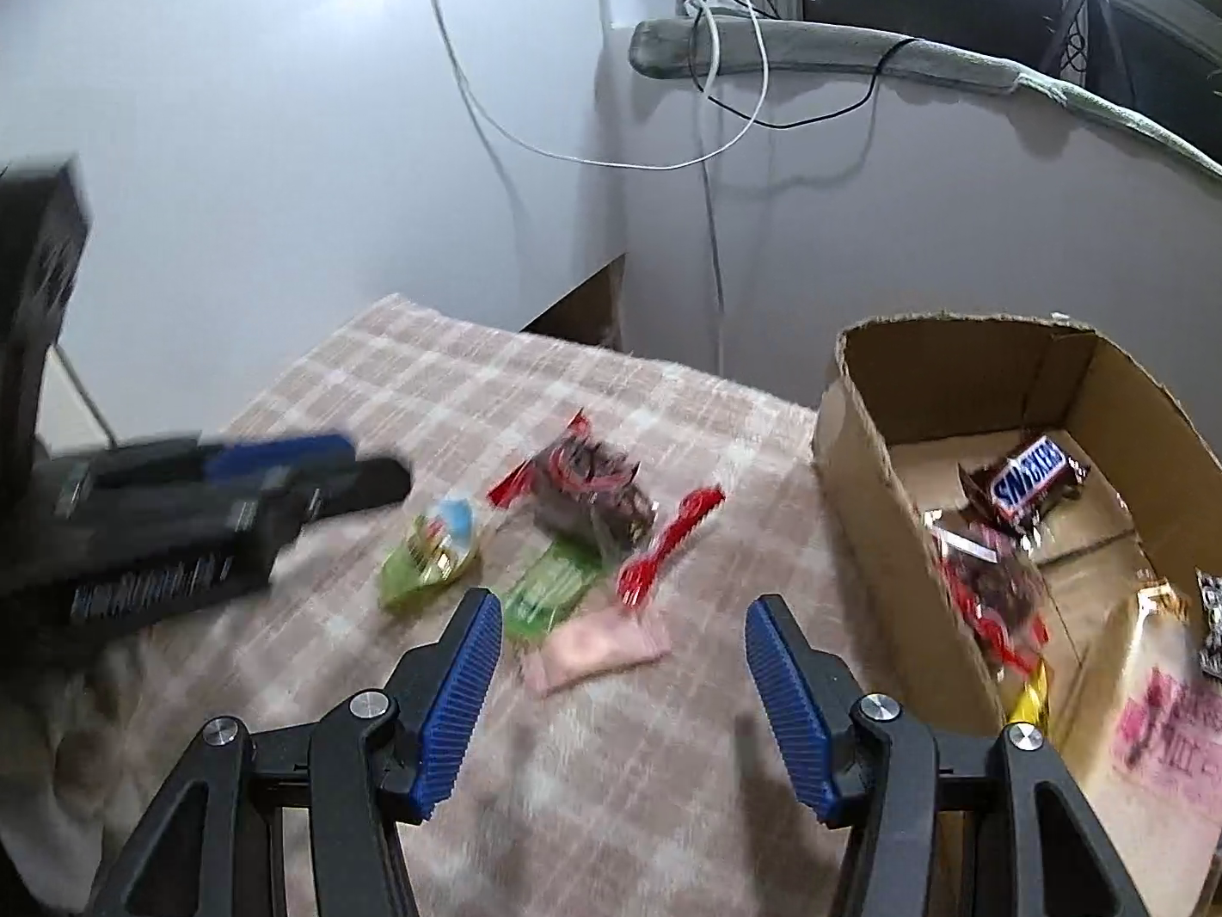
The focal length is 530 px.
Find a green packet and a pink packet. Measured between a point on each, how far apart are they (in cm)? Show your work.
Green packet: pixel (551, 590), depth ≈ 18.1 cm
Pink packet: pixel (604, 640), depth ≈ 16.5 cm
Difference across the image ≈ 2.3 cm
Depth difference = 18.1 - 16.5 = 1.6 cm
Straight-line distance = √(difference across the image² + depth difference²) = √(2.3² + 1.6²) = 2.8 cm
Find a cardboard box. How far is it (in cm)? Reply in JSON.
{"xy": [928, 396], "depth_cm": 19.9}
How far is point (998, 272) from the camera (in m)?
0.435
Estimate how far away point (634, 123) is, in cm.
55.4
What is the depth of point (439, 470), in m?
0.235
